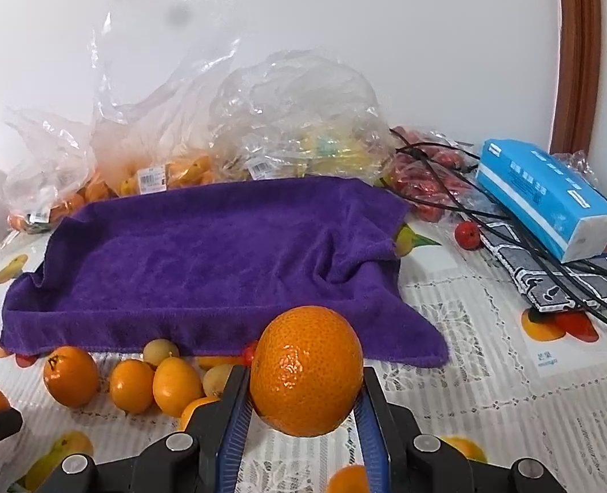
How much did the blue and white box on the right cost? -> Can't tell from the photo.
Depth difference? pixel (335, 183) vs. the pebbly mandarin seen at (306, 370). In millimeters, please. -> 282 mm
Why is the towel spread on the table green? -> The towel is actually purple, not green.
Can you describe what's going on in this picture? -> A gripper holds an orange fruit above a table with a patterned cloth, where there are more small fruits, a crumpled towel, clear plastic bags of produce, black cables and a box.
